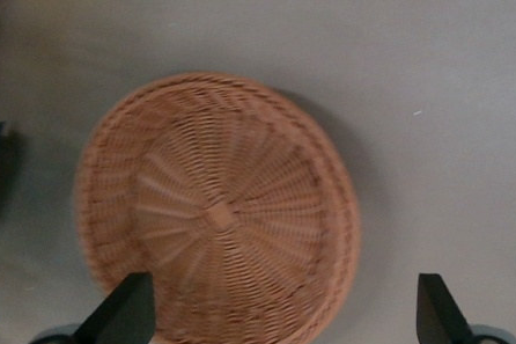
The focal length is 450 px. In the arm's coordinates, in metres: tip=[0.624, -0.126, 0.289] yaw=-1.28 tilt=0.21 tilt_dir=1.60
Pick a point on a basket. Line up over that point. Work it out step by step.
Basket: at (222, 217)
Going straight down, the gripper lands at: (368, 156)
Offset right in the image ≈ -0.150 m
Offset up in the image ≈ -0.065 m
Image right, in the arm's axes = (cos(yaw), sin(yaw)) = (cos(-1.28), sin(-1.28)) = (0.287, -0.958)
Image up, in the arm's axes = (-sin(yaw), cos(yaw)) = (0.958, 0.287)
Move = offset right × image right + offset up × image up = -0.150 × (0.287, -0.958) + (-0.065) × (0.958, 0.287) = (-0.105, 0.125) m
Goal = tip + move = (0.624, -0.126) + (-0.105, 0.125) = (0.519, -0.001) m
Distance to move = √((-0.105)² + 0.125²) = 0.163 m
Lined up before the move (within 0.02 m)? 0.163 ≥ 0.02, so no
